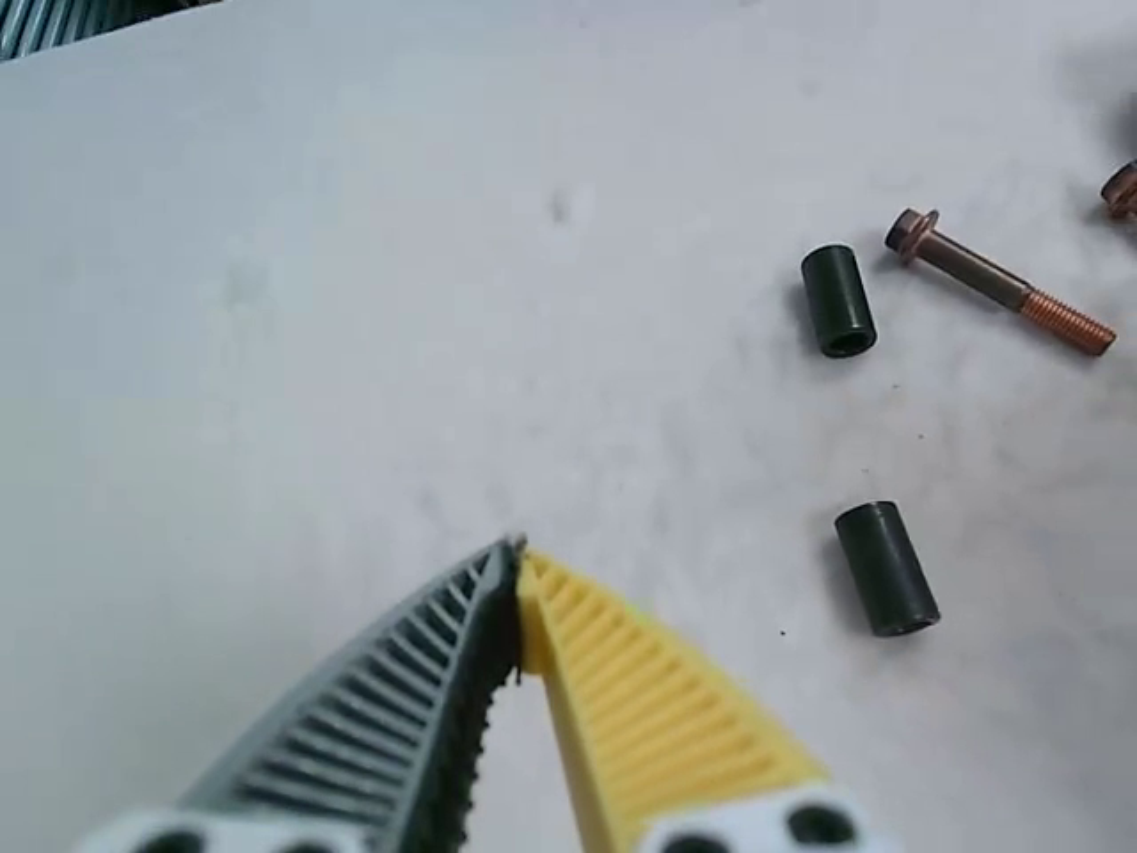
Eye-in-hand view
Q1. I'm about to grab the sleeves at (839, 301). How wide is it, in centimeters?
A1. 1.9

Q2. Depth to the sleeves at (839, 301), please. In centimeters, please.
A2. 26.3

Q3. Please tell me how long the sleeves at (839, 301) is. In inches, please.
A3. 1.5

